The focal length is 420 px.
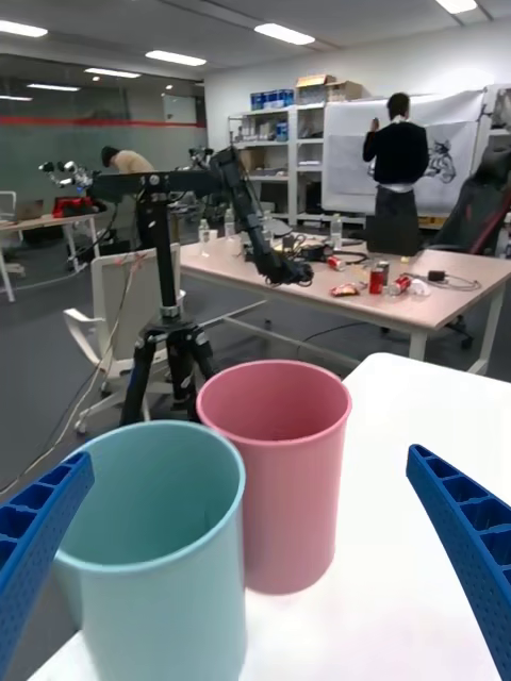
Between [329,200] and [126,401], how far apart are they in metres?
6.10

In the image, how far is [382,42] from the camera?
603.4cm

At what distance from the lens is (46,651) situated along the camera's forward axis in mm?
1321

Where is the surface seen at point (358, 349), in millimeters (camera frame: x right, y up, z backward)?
(739, -49, -2952)

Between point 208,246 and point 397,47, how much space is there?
5.42 m

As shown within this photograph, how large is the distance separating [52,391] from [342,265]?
1.90 m

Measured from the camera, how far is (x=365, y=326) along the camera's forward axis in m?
3.34

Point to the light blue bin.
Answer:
(154, 553)

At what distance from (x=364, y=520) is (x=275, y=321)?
2.97 metres

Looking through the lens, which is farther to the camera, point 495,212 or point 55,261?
point 55,261

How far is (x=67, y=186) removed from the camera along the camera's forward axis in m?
5.40

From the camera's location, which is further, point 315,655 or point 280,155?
point 280,155

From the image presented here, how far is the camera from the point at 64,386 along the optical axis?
2.62m

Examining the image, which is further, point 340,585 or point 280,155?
point 280,155

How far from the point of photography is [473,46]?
5.50 m

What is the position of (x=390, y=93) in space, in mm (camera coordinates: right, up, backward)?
(2044, 3733, -6197)

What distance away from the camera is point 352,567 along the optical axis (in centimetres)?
50.3

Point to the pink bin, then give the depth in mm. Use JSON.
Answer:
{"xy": [279, 468], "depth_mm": 387}

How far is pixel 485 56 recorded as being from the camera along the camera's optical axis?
545.9 centimetres
